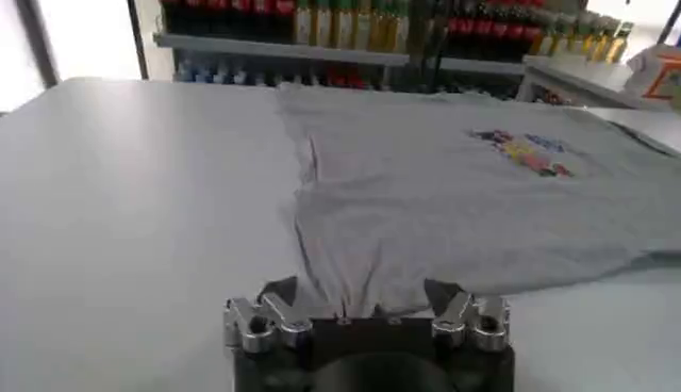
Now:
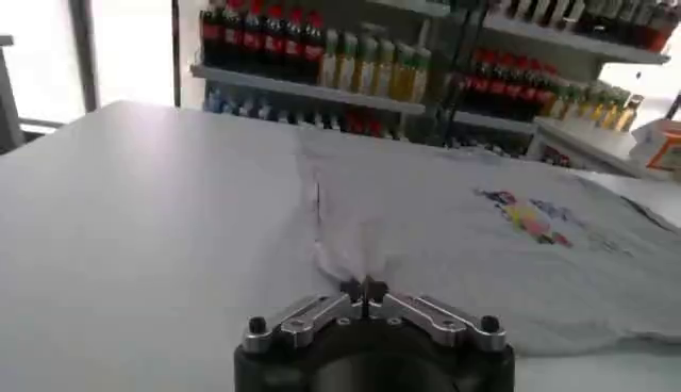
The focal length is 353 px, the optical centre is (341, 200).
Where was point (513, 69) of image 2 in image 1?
[498, 6]
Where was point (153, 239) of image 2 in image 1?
[130, 229]
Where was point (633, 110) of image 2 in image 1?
[624, 39]
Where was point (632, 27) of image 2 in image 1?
out of view
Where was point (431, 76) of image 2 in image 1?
[413, 22]
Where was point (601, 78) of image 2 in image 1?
[589, 8]
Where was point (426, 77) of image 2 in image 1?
[407, 24]
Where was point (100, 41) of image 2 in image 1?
[48, 15]
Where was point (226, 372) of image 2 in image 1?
[231, 375]
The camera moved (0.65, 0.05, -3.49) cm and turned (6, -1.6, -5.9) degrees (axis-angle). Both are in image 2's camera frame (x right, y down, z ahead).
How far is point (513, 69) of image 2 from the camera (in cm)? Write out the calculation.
Match in image 1: (498, 6)
Lens distortion: small
Corrected for the turn = (498, 6) rotated by (-6, 1.6, 5.9) degrees = (519, 66)
Shift in x = 519 − 513 = 6 px, too small to triangulate
Depth by eye ≈ 139.9 cm
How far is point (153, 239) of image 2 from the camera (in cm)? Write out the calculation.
Match in image 1: (130, 229)
Lens distortion: small
Corrected for the turn = (130, 229) rotated by (-6, 1.6, 5.9) degrees = (137, 244)
Shift in x = 137 − 153 = -16 px
Pixels from centre = 137 − 341 = -204 px
Depth = (focal length × move right − pixels from centre × move ahead) ÷ shift = (353 × 0.65 − (-204) × (-3.49)) ÷ (-16) = (229.45 − 711.96) ÷ (-16) = -482.51 ÷ (-16) = 30.2 cm
